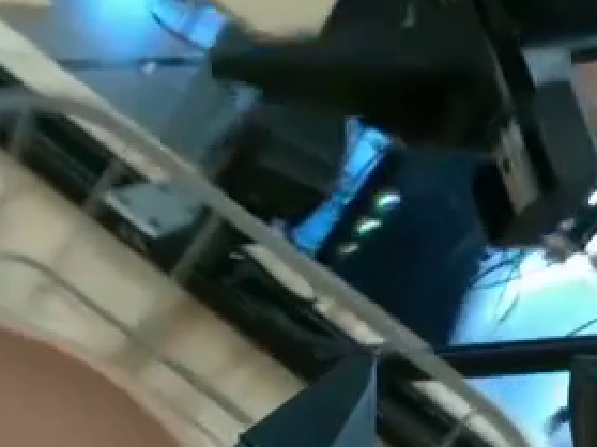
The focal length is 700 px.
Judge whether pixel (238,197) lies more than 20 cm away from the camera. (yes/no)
yes
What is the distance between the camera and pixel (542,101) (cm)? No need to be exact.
19 cm
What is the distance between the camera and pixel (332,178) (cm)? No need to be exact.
52 cm
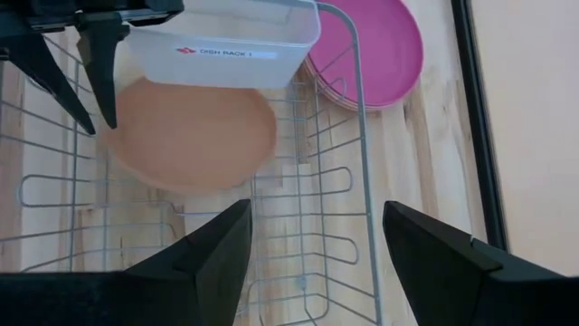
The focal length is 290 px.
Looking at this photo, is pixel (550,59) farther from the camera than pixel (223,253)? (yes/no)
yes
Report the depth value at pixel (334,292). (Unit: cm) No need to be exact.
42 cm
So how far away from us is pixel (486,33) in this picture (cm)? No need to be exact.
58 cm
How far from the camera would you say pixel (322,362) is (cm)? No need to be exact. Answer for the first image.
54 cm
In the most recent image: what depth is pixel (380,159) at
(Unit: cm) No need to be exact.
47 cm
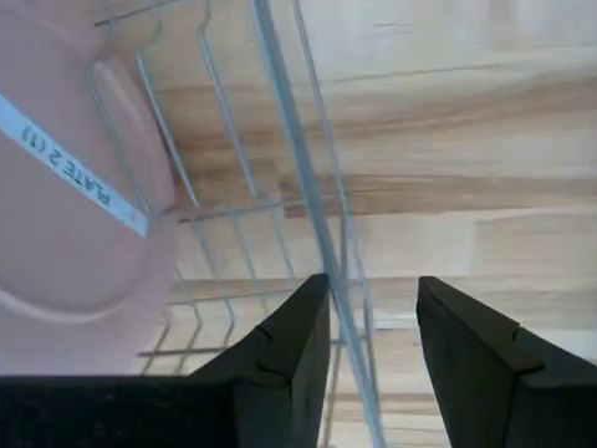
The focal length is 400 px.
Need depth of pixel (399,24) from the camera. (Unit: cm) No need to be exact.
20 cm
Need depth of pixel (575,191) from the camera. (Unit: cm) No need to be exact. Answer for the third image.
21 cm
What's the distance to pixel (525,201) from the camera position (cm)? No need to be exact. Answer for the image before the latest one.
55 cm
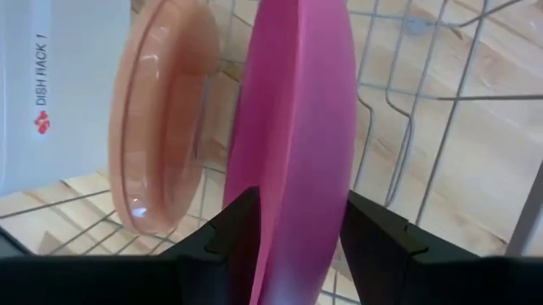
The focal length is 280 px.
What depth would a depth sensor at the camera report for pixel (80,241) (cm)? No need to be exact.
39 cm
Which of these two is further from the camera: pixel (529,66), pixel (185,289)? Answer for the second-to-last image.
pixel (185,289)
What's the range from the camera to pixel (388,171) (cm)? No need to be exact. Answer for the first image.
243 cm
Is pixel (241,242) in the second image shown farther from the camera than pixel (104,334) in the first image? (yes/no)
no
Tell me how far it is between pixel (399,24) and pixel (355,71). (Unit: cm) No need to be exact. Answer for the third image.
3 cm
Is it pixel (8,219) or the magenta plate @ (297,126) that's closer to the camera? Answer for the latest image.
the magenta plate @ (297,126)
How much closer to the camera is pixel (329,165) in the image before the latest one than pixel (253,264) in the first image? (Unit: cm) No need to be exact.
34 cm
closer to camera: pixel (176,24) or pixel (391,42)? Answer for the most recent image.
pixel (176,24)
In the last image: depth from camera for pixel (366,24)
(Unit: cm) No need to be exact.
26 cm
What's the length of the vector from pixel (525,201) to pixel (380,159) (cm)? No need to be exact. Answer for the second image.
32 cm
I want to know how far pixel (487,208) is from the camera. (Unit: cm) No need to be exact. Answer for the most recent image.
26 cm
